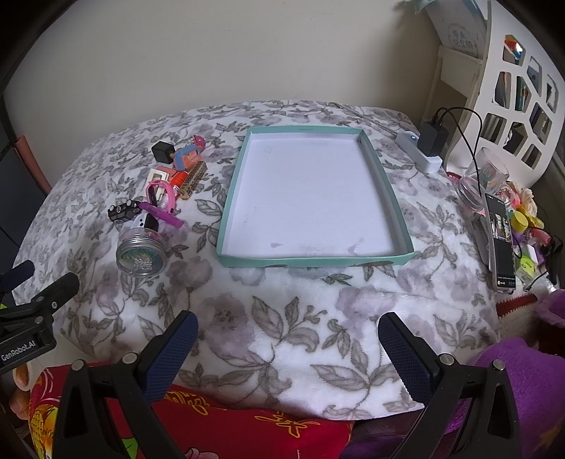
Depth ordering question: the spot at pixel <339, 178> in front of the spot at pixel <327, 78> relative to the camera? -> yes
Taking depth into account, what's the distance between the spot at pixel <327, 78> and the spot at pixel <195, 76> (millimeters)? A rough figure will do. -> 396
Find the difference in distance from the camera, the spot at pixel <370, 111> versus the spot at pixel <167, 270>. Answer in millimeters. A rough figure will do. -> 237
Guess how far the spot at pixel <195, 76> is from the lens. Answer in millimeters. A rough figure will do. -> 463
What's the distance to the spot at pixel <435, 251> from the camera position (millimeters)? A rough figure will do. -> 255
Distance, the spot at pixel <339, 178> to the spot at pixel <435, 251> (millimeters)? A rough figure will do. -> 187
